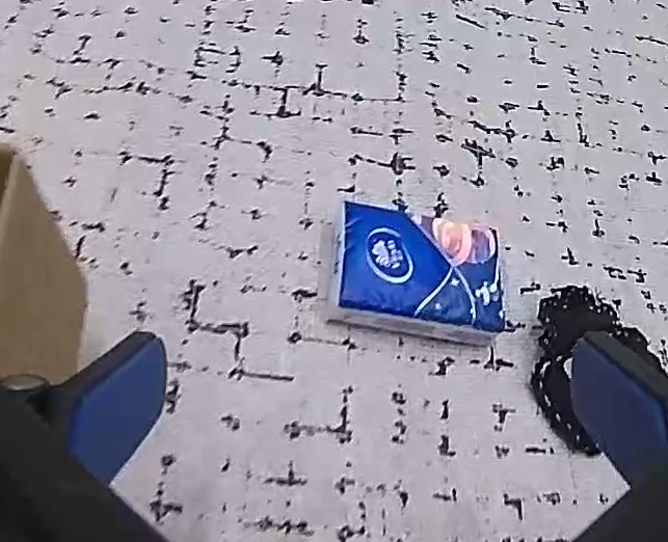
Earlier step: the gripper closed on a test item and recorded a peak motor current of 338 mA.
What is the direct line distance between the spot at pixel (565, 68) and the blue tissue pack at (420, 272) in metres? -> 0.197 m
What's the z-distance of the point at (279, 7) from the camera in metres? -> It's about 0.420 m away.
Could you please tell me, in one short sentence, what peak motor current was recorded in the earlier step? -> The recorded peak motor current was 338 mA.
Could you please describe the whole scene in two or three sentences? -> A small blue packet with a white oval emblem and a colourful corner lies on a pale surface covered in broken black lines. A brown cardboard-like object stands at the left edge, and a black item with a scalloped edge lies on the right. The two blue-tipped jaws of a gripper reach in from the lower corners.
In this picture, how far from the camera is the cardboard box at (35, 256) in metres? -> It's 0.208 m away.
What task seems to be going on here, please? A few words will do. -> Picking up a small packet
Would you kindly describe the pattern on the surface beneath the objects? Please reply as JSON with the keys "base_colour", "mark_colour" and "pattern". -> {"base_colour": "pale grey or off-white", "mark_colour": "black", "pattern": "broken, irregular lines and dashes"}
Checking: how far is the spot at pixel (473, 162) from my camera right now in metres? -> It's about 0.378 m away.
